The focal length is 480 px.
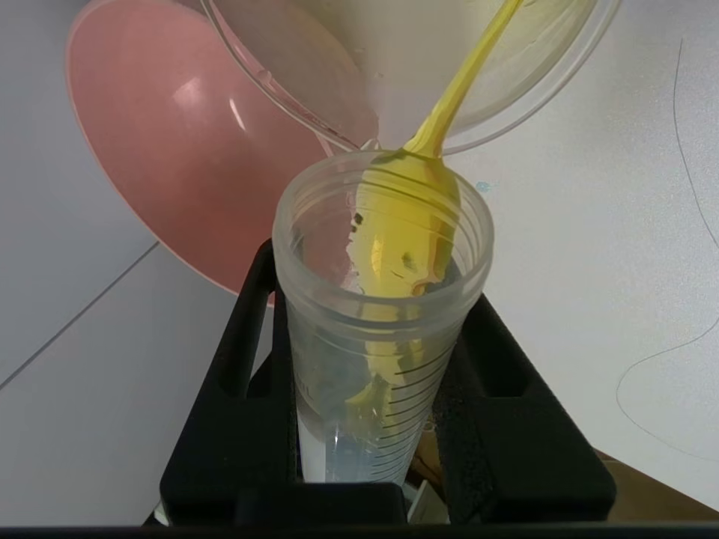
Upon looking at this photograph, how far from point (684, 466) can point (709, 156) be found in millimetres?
206

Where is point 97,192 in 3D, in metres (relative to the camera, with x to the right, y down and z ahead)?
(-0.183, -0.054, 0.321)

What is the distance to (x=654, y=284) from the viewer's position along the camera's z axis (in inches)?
8.79

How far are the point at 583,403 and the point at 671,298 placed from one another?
10.4 cm

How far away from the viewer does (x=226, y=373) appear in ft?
0.268

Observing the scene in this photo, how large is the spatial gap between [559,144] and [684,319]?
10.1 cm

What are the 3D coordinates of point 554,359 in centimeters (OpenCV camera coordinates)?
(11.2, 5.2, 29.0)

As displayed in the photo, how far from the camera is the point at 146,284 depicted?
417mm

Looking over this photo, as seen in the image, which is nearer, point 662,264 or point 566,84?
point 566,84

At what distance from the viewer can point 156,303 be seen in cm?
44.5

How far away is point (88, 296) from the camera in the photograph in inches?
13.98

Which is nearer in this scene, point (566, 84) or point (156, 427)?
point (566, 84)

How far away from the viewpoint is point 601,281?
0.237m

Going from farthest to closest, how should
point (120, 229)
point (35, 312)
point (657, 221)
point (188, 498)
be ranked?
point (120, 229) > point (35, 312) > point (657, 221) > point (188, 498)

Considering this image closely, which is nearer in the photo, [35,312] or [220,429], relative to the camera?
[220,429]

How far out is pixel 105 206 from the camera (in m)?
0.334

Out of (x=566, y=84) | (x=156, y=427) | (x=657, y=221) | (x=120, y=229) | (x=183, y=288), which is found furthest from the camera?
(x=156, y=427)

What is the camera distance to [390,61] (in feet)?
0.694

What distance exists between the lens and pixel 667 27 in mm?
159

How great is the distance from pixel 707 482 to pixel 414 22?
30.2 cm

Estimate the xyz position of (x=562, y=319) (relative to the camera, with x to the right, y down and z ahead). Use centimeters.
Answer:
(10.6, 2.6, 26.4)

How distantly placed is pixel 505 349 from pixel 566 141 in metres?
0.138

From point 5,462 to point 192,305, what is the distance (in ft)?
0.709
